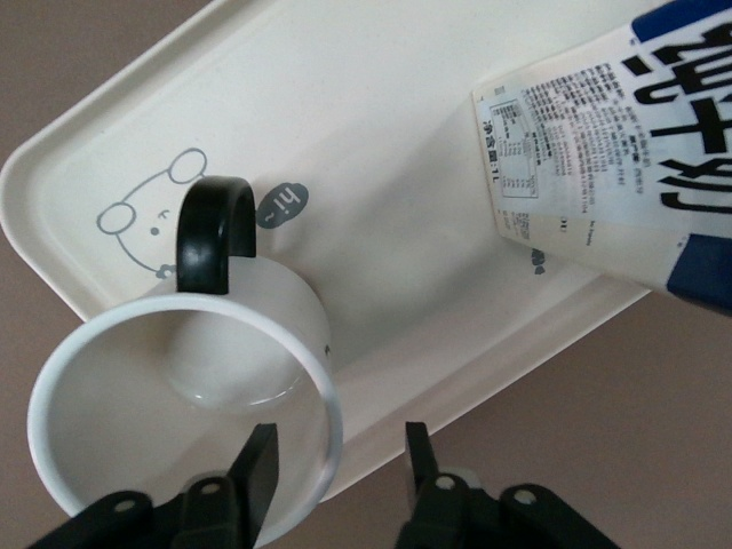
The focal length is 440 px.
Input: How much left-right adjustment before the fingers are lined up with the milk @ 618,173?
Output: Right 8.3 cm
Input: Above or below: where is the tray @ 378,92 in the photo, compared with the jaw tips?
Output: Above
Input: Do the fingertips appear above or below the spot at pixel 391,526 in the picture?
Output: Above
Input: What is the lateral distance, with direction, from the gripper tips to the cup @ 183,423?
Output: Left 7.2 cm
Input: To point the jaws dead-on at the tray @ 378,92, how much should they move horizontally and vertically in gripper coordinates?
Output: Right 1.4 cm, up 14.3 cm
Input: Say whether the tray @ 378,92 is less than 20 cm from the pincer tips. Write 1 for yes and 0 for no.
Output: 1
